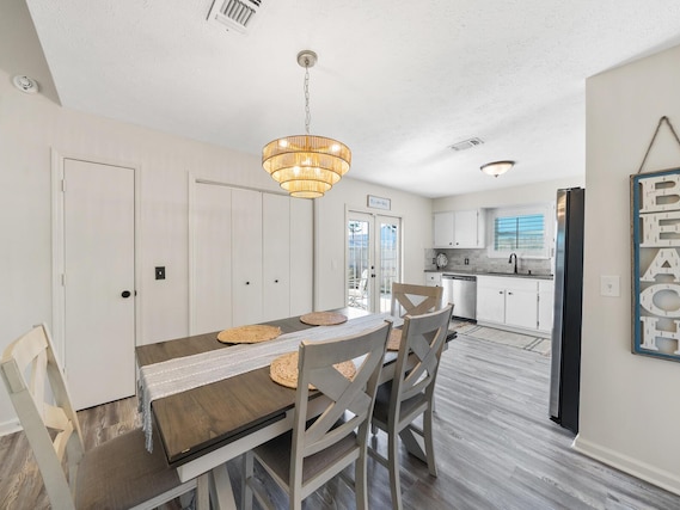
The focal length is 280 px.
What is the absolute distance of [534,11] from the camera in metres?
1.37

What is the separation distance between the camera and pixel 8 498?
1.38m

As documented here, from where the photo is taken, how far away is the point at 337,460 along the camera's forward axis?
1.16 metres

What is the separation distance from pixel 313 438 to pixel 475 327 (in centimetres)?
443

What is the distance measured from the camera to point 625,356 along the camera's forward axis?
1.77 m

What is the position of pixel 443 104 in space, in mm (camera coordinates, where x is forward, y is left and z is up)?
(2192, -775, 1141)

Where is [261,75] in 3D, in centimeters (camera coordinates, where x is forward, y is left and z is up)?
(178, 51, 115)

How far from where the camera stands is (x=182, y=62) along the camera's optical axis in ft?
5.38

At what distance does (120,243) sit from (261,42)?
2006 mm

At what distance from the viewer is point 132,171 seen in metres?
2.41

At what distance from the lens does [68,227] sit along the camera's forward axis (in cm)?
212

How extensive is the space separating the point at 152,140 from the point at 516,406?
3943 millimetres

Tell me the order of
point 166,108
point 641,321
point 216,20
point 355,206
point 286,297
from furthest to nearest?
point 355,206 → point 286,297 → point 166,108 → point 641,321 → point 216,20

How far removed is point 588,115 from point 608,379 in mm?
1664

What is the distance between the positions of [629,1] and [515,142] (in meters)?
1.67

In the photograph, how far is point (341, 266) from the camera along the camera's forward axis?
13.6ft

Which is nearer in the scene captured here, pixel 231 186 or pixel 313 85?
pixel 313 85

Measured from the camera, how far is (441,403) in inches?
96.1

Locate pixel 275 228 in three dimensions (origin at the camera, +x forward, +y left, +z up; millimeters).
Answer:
(3406, 806, 319)

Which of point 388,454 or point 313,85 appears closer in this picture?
point 388,454

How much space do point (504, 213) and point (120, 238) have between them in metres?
5.73

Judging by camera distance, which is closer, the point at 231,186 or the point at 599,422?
the point at 599,422

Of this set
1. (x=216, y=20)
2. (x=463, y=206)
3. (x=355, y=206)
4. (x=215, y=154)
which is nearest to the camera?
(x=216, y=20)
